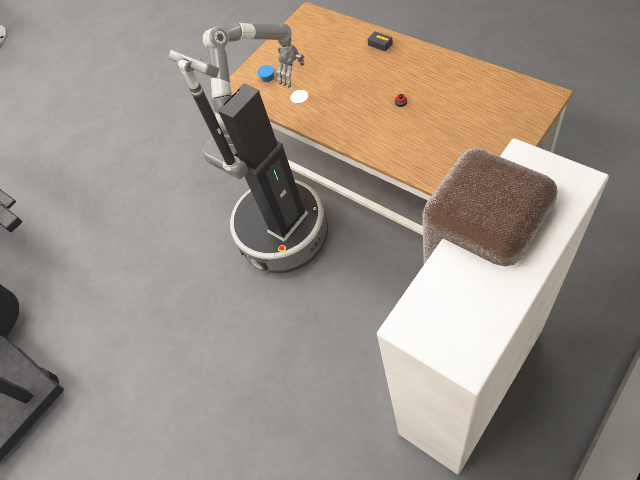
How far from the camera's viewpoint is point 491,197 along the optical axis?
1.807m

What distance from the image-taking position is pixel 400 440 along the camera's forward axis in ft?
9.680

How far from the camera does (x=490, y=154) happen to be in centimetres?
190.3

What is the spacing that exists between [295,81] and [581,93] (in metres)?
2.045

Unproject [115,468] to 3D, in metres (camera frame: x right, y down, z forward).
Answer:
(-1.135, 1.268, 3.126)

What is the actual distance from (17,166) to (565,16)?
4470 millimetres

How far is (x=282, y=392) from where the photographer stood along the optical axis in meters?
3.190

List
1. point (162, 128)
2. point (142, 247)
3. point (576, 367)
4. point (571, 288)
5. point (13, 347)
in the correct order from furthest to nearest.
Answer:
point (162, 128) > point (142, 247) > point (13, 347) > point (571, 288) > point (576, 367)

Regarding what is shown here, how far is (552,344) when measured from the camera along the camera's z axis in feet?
10.087

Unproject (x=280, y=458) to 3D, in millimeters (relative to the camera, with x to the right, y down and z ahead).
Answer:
(-211, 1166, 3005)

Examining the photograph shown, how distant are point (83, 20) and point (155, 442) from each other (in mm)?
4168

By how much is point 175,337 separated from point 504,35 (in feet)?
10.835

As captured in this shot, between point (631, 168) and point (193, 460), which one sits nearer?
point (193, 460)

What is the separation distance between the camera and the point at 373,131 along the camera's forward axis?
310.0 cm

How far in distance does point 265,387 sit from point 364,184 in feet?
4.933

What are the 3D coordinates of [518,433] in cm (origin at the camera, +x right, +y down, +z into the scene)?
(101.2, 98.7, 287.2)

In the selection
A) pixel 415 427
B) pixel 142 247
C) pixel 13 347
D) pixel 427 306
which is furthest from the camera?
pixel 142 247

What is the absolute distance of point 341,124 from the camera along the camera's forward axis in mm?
3166

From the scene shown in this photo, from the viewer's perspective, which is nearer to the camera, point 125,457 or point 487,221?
point 487,221

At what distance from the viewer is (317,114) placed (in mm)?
3237

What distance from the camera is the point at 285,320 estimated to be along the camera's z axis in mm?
3418

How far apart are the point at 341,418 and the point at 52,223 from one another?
8.483 ft

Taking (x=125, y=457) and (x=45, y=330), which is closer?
(x=125, y=457)
